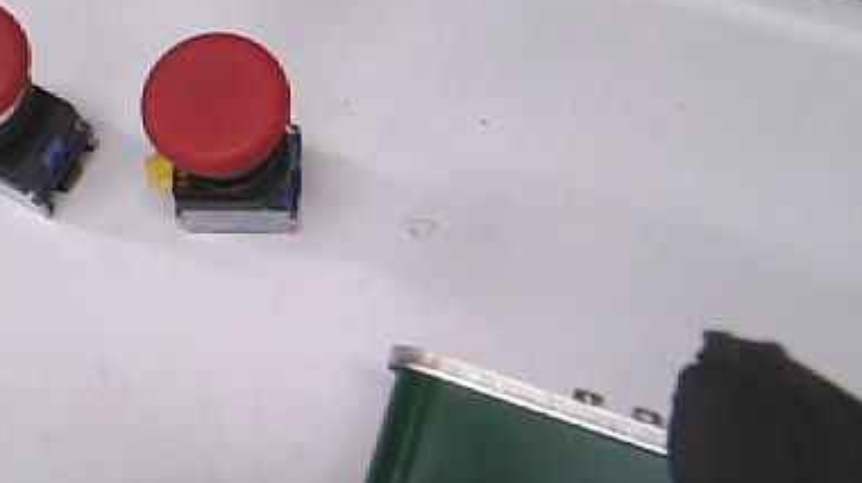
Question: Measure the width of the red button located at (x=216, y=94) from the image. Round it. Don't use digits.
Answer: four centimetres

